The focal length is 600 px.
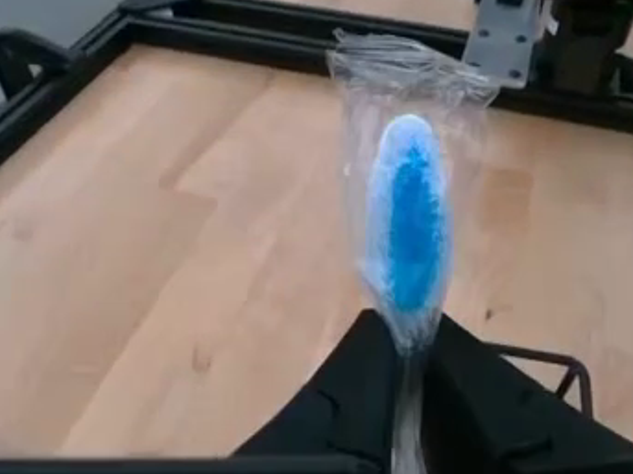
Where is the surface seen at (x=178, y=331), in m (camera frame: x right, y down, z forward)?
(-0.070, 0.048, 0.307)

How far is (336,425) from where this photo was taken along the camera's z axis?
6.5 cm

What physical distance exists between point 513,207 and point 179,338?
8.20 inches

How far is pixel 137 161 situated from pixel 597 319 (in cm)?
29.3

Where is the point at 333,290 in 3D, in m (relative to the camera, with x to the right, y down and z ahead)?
(0.009, 0.028, 0.320)

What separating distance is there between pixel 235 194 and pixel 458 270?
0.143 metres

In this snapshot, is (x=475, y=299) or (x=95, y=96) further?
(x=95, y=96)

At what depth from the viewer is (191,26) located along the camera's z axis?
19.04 inches

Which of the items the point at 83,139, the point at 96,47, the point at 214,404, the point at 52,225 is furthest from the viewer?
the point at 96,47

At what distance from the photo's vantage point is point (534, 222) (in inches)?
13.77

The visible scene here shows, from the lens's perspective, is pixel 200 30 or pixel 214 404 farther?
pixel 200 30

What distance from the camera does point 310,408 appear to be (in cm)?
6.9

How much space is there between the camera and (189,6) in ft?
1.656

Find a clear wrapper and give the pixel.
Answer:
[405,229]

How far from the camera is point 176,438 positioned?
268 millimetres

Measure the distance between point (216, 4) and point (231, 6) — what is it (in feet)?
0.044

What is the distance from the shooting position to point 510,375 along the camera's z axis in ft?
0.251

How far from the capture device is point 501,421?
0.212 feet
